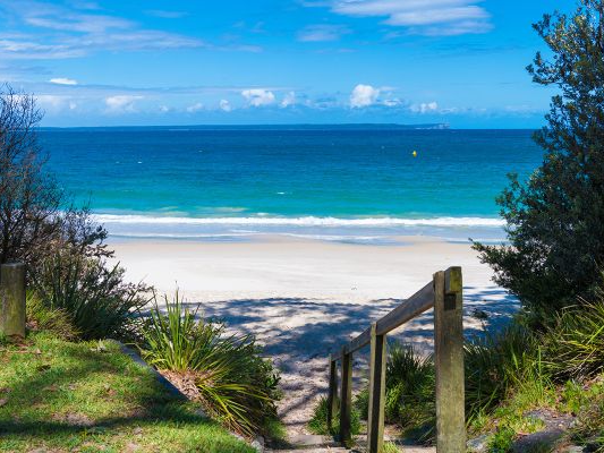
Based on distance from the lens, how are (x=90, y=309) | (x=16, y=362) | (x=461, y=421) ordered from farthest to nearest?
(x=90, y=309), (x=16, y=362), (x=461, y=421)

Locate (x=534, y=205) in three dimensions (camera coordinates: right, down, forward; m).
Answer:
(2.44, -0.22, 7.77)

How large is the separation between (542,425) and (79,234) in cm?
753

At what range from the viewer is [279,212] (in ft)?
129

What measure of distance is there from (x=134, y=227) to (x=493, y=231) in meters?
15.2

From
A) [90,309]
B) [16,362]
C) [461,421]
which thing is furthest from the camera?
[90,309]

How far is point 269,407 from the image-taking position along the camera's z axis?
701 centimetres

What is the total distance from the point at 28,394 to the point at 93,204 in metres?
38.9

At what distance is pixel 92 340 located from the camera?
6851mm

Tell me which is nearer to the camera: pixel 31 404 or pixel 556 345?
pixel 31 404

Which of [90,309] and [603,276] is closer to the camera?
[603,276]

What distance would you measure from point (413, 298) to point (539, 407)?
192 centimetres

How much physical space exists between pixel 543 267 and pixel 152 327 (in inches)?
160

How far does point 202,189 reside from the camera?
1997 inches

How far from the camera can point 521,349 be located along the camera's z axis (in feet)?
19.7

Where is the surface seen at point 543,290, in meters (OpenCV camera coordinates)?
(2.36, 0.63, 7.22)

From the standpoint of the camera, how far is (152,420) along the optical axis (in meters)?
4.84

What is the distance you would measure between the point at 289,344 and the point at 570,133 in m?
4.80

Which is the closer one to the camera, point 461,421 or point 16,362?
point 461,421

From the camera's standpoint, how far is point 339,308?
40.8ft

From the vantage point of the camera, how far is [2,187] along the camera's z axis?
8.94 metres

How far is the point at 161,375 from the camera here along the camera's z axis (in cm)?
589

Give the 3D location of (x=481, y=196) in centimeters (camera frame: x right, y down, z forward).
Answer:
(1114, -187, 4603)
